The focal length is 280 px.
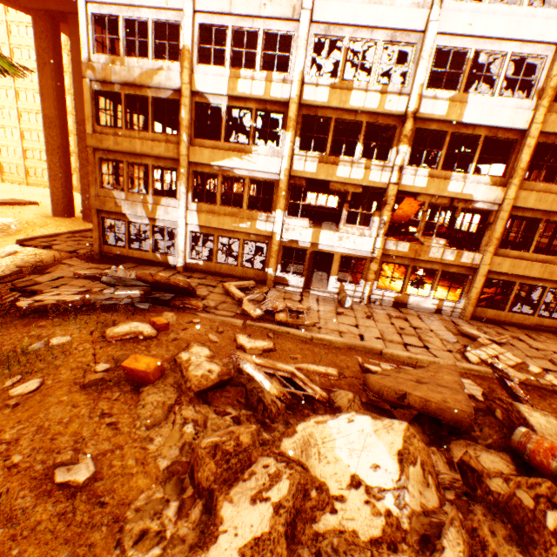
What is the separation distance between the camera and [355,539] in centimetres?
281

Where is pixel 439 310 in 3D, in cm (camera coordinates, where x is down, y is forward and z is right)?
(163, 1427, 827)

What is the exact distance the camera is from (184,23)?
39.3ft

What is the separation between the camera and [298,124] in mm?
12688

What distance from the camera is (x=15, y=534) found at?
2.94 metres

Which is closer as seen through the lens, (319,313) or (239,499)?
(239,499)

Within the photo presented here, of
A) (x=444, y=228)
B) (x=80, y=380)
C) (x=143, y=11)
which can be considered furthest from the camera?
(x=444, y=228)

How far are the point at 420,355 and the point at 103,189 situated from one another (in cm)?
1681

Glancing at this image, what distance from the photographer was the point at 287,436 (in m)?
4.14

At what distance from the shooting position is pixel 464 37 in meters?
11.1

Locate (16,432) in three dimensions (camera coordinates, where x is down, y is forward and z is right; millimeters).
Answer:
(2269, 4113, -3875)

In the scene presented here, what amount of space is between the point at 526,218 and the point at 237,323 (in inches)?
539

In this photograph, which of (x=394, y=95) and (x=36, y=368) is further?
(x=394, y=95)

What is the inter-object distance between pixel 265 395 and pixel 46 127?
29008 mm

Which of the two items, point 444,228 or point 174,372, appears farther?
point 444,228

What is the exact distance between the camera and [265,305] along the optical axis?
11664 millimetres

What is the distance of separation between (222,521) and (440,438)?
479 cm

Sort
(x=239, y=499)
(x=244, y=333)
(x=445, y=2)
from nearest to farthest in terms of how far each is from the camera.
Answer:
(x=239, y=499), (x=244, y=333), (x=445, y=2)

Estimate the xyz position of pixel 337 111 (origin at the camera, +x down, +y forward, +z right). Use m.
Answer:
(-7.39, 12.34, 2.60)

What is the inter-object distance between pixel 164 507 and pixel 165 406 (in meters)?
1.77

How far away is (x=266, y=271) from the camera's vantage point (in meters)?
14.9

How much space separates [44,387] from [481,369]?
475 inches

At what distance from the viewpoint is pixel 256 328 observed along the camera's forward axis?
399 inches
